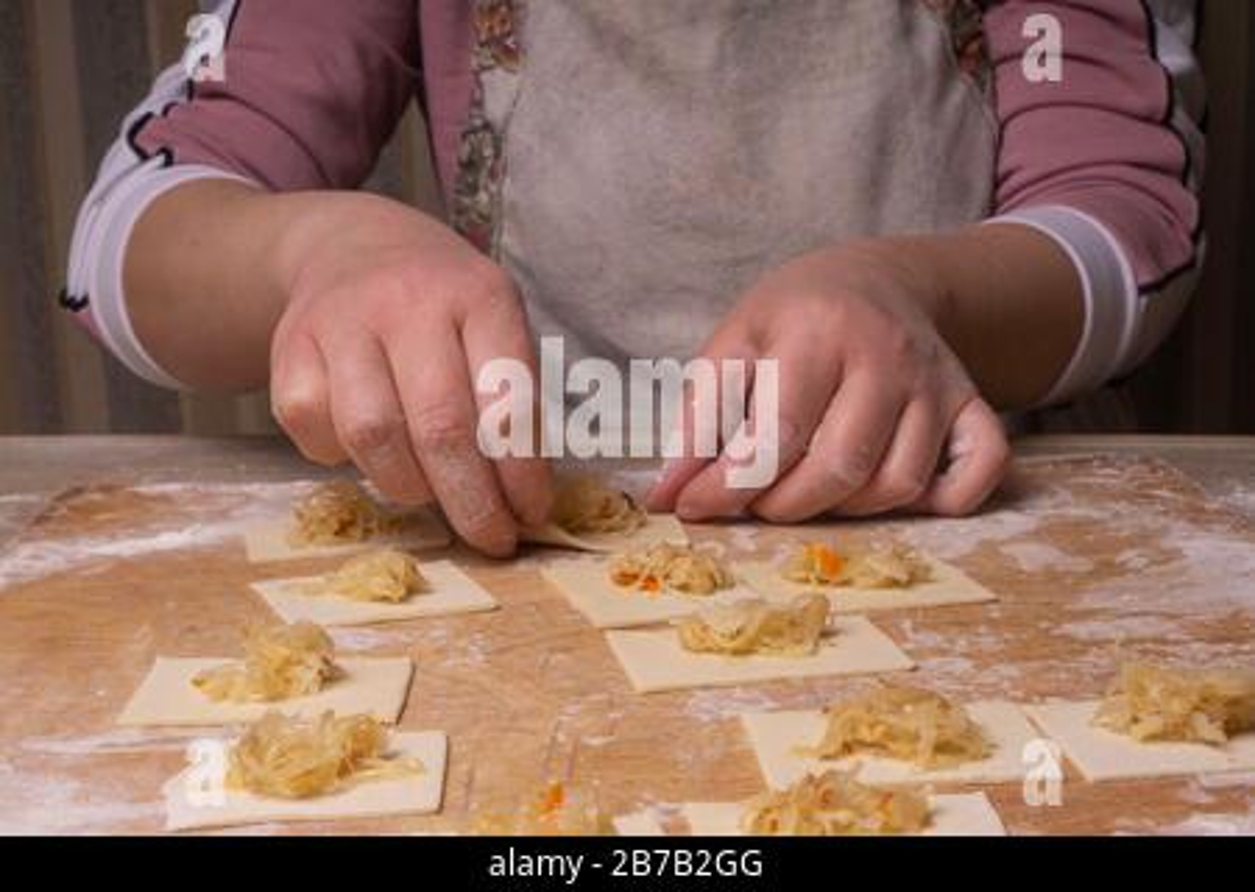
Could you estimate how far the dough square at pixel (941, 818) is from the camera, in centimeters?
57.9 cm
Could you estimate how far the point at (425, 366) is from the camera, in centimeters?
70.4 cm
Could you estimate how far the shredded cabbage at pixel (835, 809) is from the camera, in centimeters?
57.2 cm
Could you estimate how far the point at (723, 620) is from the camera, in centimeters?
66.7 cm
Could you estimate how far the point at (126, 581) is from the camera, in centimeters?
73.4 cm
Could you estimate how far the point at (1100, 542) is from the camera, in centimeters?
75.5 cm
